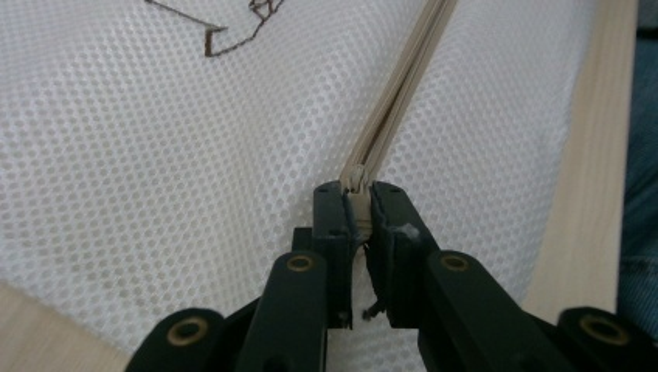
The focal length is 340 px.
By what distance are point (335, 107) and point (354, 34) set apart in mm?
42

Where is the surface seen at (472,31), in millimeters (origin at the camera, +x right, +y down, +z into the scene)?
(69, -75, 161)

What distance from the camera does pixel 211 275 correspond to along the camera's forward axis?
10.0cm

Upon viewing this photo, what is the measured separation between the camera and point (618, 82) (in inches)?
6.45

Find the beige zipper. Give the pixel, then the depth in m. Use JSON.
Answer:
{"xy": [404, 86], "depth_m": 0.138}

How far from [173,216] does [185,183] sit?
1.4 cm

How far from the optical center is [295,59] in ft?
0.486

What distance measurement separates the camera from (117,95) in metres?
0.142

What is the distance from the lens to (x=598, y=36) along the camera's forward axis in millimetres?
174

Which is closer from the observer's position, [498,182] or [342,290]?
[342,290]

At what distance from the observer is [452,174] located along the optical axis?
0.121 metres

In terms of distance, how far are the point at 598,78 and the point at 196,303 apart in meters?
0.203

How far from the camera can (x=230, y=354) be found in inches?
2.36

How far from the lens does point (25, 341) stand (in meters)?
0.108

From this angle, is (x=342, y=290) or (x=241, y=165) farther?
(x=241, y=165)

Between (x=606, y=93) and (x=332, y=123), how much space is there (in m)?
0.139

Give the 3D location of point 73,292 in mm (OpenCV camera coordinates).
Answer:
(-88, 36, 114)

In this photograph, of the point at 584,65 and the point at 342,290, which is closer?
the point at 342,290
